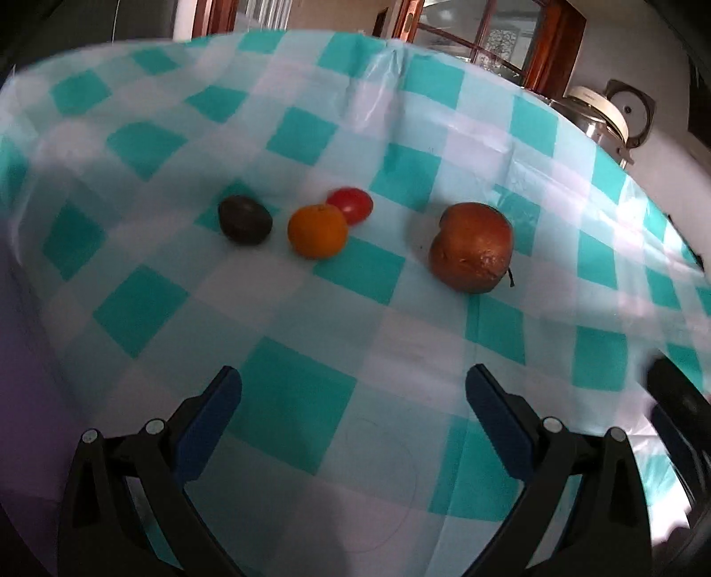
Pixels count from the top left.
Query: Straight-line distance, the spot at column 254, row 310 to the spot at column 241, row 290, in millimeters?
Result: ~18 mm.
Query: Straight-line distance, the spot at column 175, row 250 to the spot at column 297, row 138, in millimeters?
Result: ~158 mm.
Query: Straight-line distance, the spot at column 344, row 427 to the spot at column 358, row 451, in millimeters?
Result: ~14 mm.
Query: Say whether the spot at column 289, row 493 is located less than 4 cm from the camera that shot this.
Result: Nope.
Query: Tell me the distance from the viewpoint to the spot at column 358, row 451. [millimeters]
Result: ~113 mm.
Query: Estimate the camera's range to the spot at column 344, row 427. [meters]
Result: ~0.120 m.
